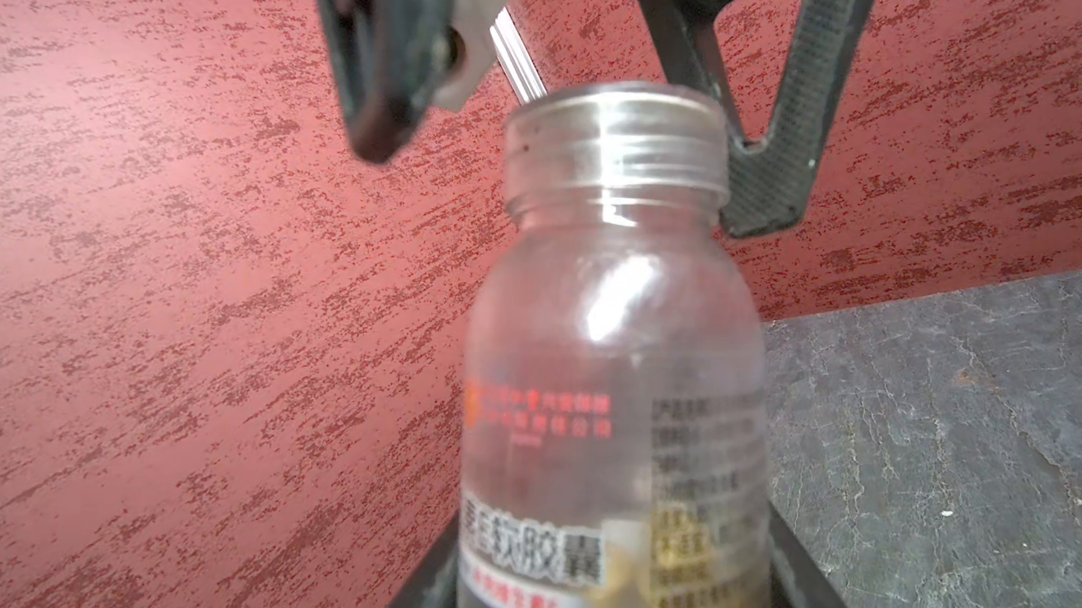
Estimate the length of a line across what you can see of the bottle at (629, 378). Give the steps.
Physical size ≈ 4.5 cm
Endpoints: (464, 378), (763, 378)
Size in pixels = 763 - 464 = 299 px
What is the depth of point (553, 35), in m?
0.711
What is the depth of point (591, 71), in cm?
70.1
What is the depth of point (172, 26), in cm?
44.0
